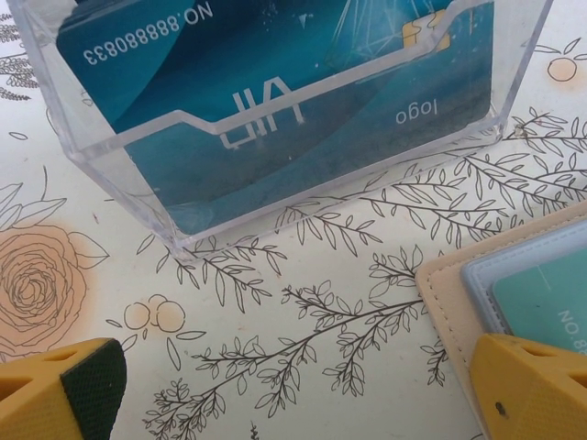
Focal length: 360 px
When the teal card at (541,300) and the fern-print cloth at (296,334) are compared, the object closer to the robot's fingertips is the fern-print cloth.
To place the fern-print cloth at (296,334) at the card holder at (459,325), the robot would have to move it horizontally to the right in the image.
